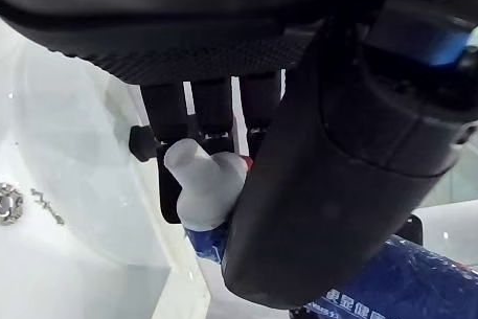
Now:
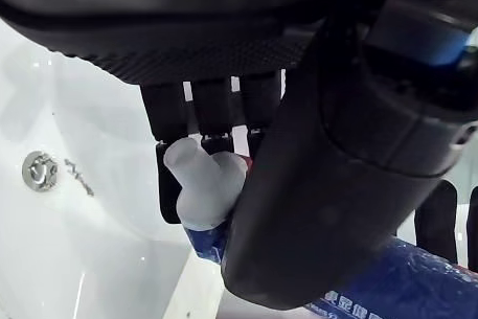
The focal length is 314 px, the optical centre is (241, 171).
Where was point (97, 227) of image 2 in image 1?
[69, 256]
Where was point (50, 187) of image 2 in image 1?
[16, 219]
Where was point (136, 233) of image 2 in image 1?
[111, 260]
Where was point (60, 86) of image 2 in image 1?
[22, 114]
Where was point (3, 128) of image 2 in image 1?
out of view
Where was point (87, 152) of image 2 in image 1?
[54, 179]
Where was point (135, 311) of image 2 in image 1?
out of view
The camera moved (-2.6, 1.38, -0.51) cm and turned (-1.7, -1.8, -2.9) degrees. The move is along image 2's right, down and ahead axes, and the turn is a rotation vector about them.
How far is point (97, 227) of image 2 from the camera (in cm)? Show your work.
Same point in image 1: (69, 256)
Lens distortion: small
With the camera's turn undone = (69, 256) rotated by (1.7, 1.8, 2.9) degrees = (79, 236)
Shift in x = 79 - 97 = -18 px
Pixels from centre = 79 - 241 = -162 px
Depth = (focal length * move right - pixels from centre * move ahead) / shift = (314 * (-2.6) - (-162) * (-0.51)) / (-18) = (-816.4 - 82.62) / (-18) = -899.02 / (-18) = 49.9 cm
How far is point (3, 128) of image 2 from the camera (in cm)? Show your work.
Same point in image 1: out of view, so can't triangulate
Depth ≈ 37.8 cm
